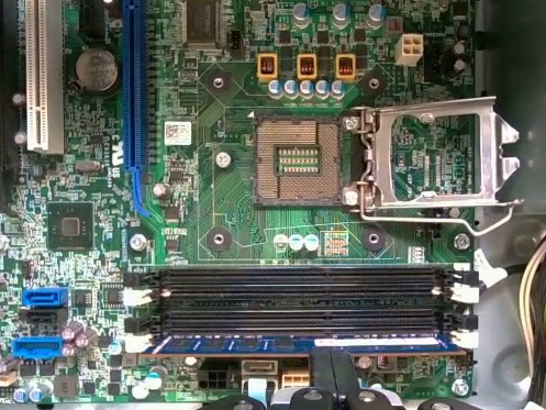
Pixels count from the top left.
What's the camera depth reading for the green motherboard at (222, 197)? 21 centimeters
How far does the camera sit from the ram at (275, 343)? 19 centimeters
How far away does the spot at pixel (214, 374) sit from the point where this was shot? 20 centimeters
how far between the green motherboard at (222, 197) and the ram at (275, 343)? 7 centimeters
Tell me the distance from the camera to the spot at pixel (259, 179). 21 centimeters
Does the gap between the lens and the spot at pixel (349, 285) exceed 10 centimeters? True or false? True
